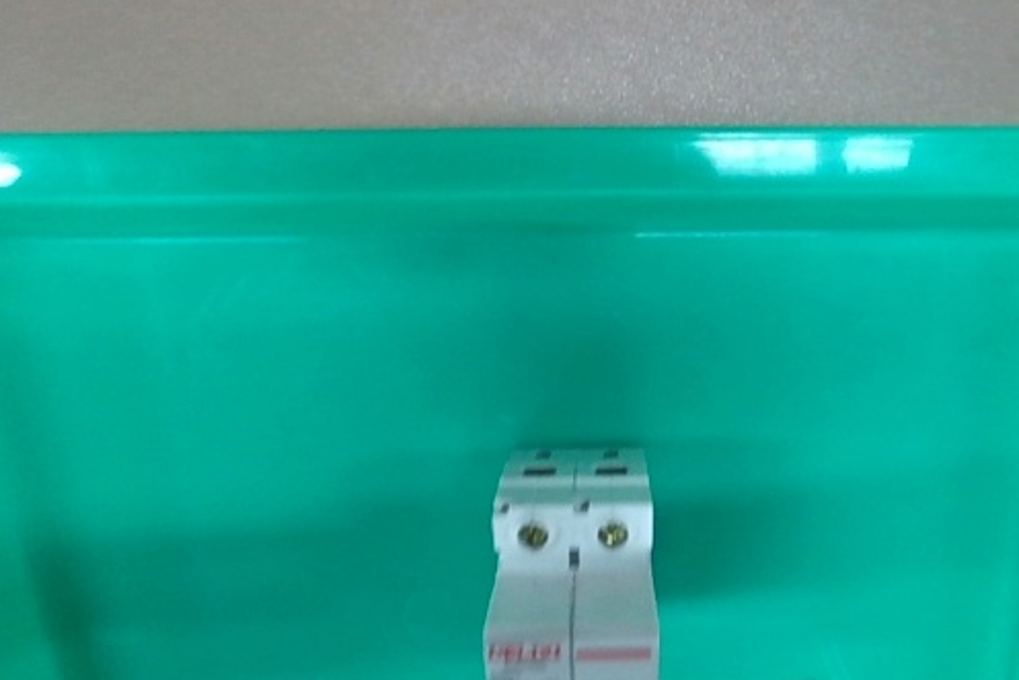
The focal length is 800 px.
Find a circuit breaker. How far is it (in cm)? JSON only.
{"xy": [570, 644], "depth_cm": 16.1}
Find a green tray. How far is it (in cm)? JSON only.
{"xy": [588, 161], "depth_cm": 16.7}
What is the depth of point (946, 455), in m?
0.219
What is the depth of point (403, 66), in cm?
18.4
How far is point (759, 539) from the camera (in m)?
0.226
